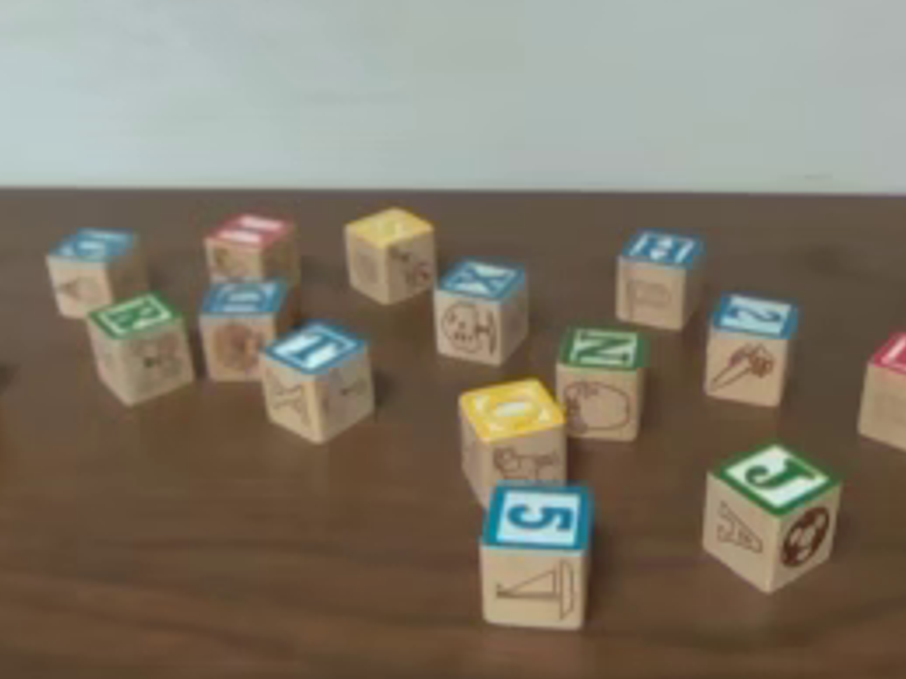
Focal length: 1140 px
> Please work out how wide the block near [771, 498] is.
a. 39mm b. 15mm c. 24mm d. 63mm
a
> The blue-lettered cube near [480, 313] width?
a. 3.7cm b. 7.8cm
a
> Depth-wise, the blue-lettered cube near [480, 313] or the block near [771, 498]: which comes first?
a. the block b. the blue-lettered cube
a
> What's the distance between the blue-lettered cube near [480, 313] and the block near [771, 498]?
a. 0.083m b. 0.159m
b
